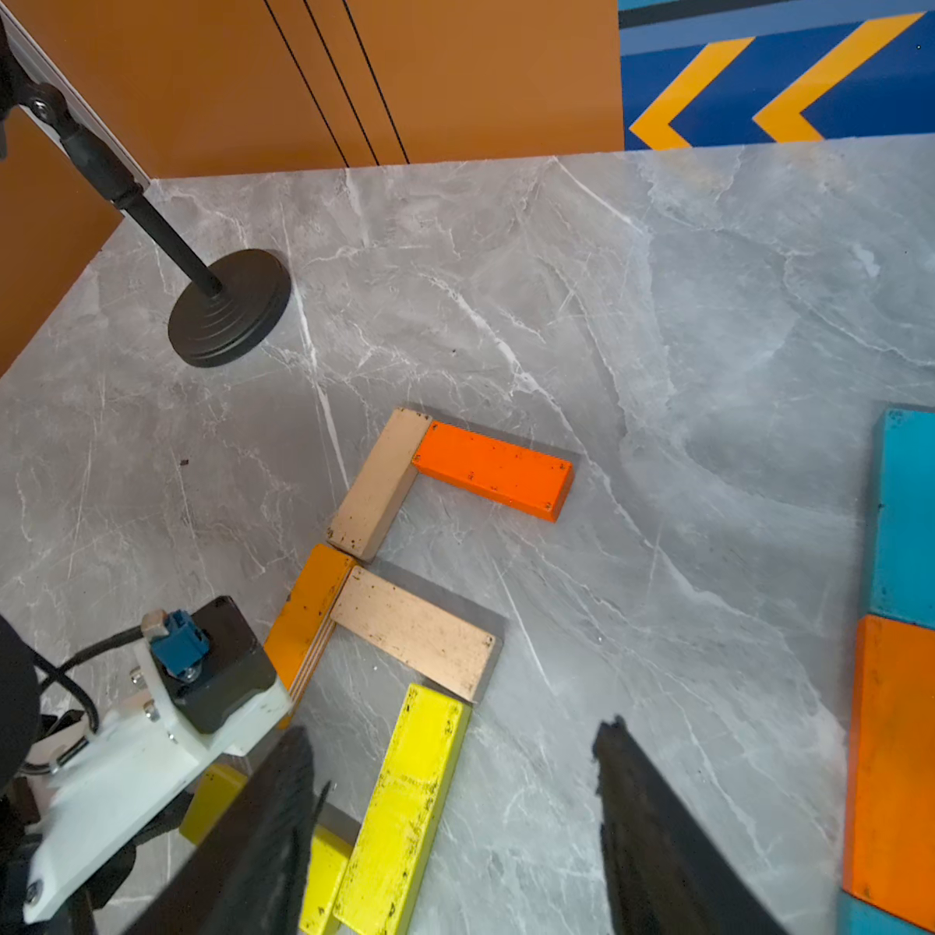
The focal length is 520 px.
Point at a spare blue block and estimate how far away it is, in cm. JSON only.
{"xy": [918, 520], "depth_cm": 21.3}
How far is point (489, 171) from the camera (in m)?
0.43
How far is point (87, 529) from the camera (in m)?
0.39
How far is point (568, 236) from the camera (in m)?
0.37
